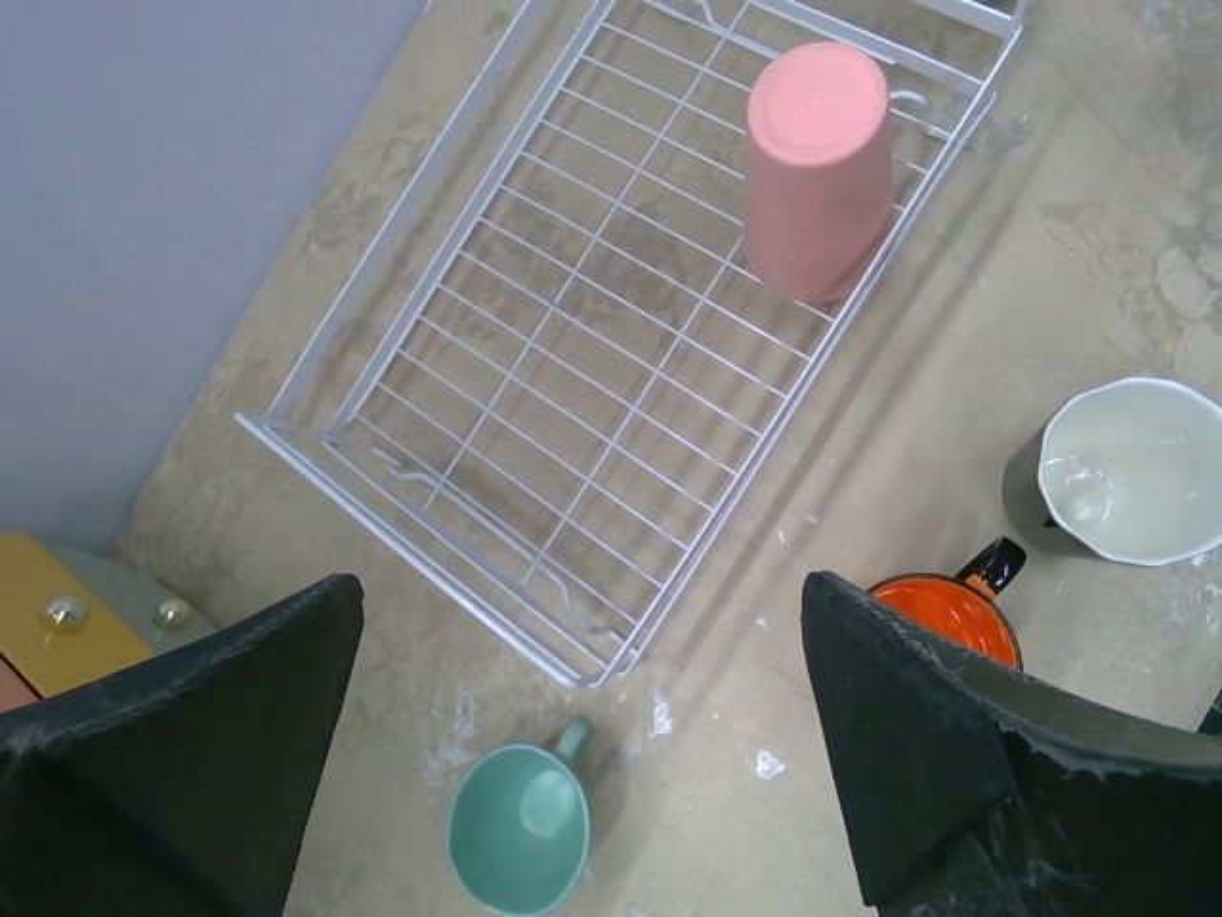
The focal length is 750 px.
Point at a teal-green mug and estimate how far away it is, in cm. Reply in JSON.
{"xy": [520, 812], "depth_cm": 47.6}
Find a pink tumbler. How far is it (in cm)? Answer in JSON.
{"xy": [821, 191], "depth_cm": 33.5}
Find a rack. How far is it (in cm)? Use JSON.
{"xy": [548, 421], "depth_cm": 51.9}
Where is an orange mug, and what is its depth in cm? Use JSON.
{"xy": [951, 606], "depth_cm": 36.6}
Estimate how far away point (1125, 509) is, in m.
0.408
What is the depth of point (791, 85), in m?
0.326
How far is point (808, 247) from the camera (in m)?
0.381
